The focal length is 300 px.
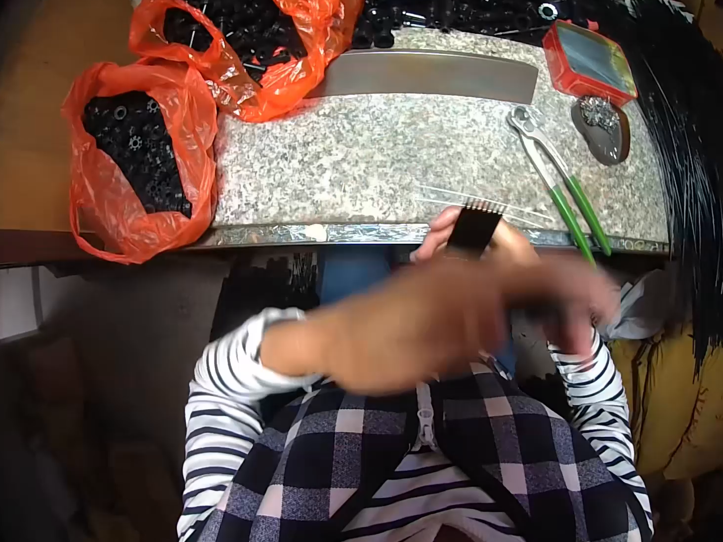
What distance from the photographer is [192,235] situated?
0.299m

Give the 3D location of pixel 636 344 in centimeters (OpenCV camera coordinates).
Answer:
(102.2, 27.7, 76.1)

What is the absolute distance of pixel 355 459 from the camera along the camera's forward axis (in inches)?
6.79

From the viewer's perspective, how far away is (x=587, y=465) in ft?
0.450

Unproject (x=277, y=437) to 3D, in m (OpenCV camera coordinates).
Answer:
(-0.071, 0.134, 0.214)

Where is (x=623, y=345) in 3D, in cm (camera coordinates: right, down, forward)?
(97.5, 28.1, 79.4)

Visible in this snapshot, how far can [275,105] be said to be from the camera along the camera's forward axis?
286 millimetres

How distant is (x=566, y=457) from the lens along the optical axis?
15.3 cm

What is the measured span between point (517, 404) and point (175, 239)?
365mm

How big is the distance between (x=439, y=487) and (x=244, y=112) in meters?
0.395

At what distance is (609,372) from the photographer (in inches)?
9.65

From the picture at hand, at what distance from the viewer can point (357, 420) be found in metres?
0.202

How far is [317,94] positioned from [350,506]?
375 mm

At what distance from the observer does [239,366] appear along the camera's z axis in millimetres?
208

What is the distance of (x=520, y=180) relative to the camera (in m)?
0.287
